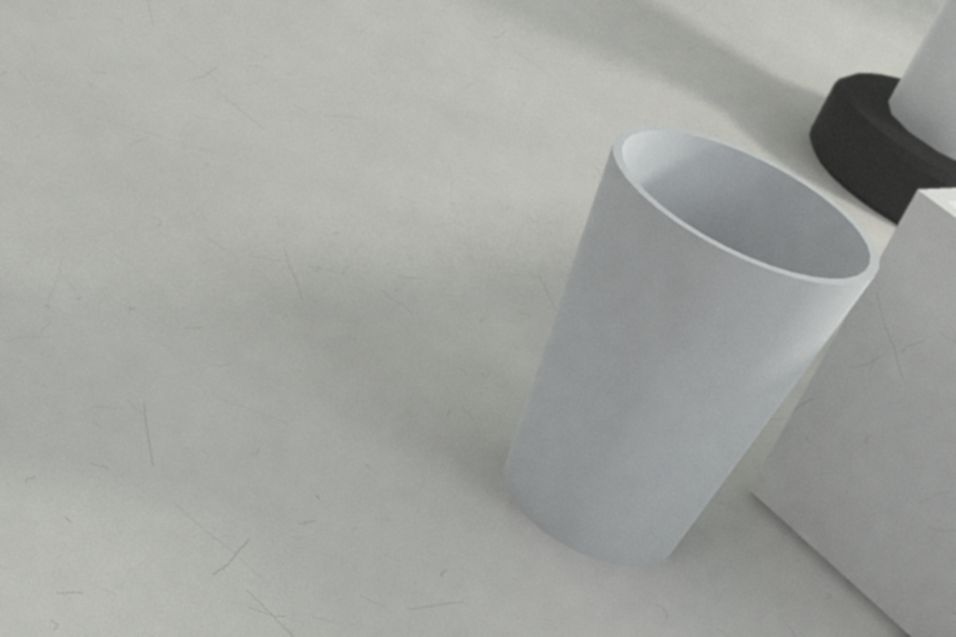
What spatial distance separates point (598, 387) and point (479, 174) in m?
0.254

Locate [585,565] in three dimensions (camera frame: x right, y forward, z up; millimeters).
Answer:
(32, 578, -74)

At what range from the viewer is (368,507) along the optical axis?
56.0 centimetres

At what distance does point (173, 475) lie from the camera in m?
0.536

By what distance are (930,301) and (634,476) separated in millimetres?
113

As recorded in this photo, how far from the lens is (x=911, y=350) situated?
606 mm

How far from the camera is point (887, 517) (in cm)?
61.6

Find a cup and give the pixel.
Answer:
(676, 338)

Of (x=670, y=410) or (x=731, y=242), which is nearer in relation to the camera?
(x=670, y=410)

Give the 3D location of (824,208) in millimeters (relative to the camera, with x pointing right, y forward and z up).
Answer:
(105, 587, 33)

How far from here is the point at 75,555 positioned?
0.490 metres

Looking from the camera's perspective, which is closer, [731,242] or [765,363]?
[765,363]

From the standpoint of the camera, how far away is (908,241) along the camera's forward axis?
60.4 centimetres

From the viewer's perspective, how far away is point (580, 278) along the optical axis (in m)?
0.561

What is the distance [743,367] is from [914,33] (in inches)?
30.98

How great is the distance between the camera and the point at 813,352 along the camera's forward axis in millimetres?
555

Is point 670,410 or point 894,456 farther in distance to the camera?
point 894,456

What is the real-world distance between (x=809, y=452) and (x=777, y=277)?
0.128 m
